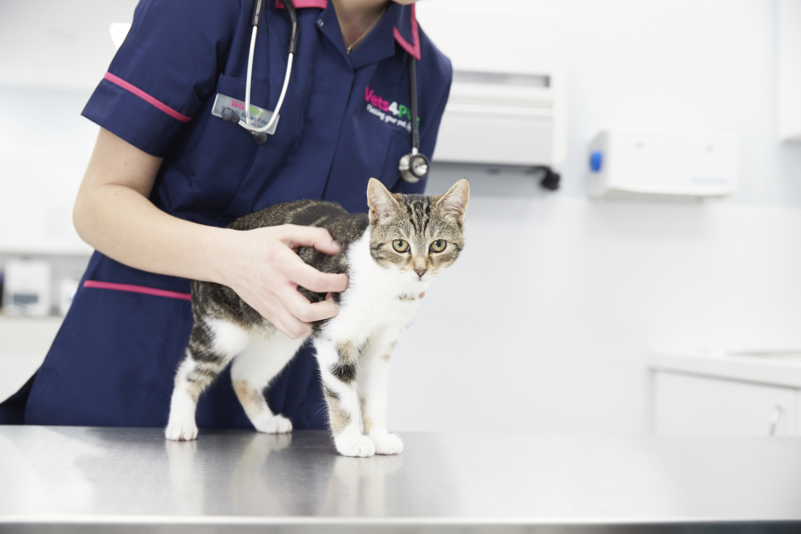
the name badge maximum length (cm)	7.1
the wall-mounted dispenser @ (x=500, y=85) width estimate (cm)	33.8
the name badge/the wall-mounted dispenser @ (x=500, y=85) farther from lens	wall-mounted dispenser
